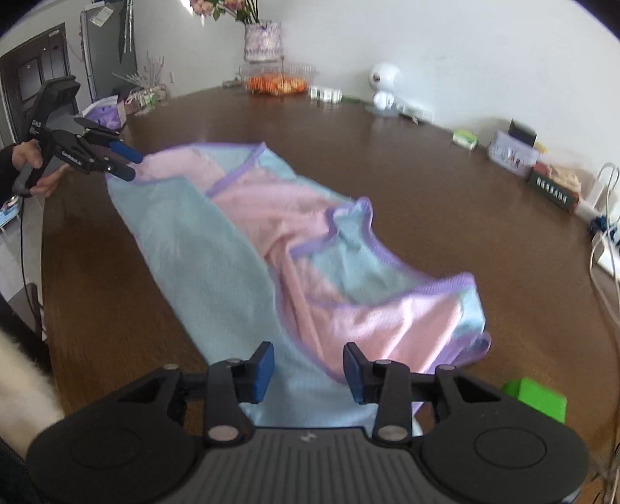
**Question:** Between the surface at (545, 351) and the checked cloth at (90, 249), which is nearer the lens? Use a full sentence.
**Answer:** The camera can't see the checked cloth from here.

**Question:** Does the photo show a green block?
**Answer:** Yes.

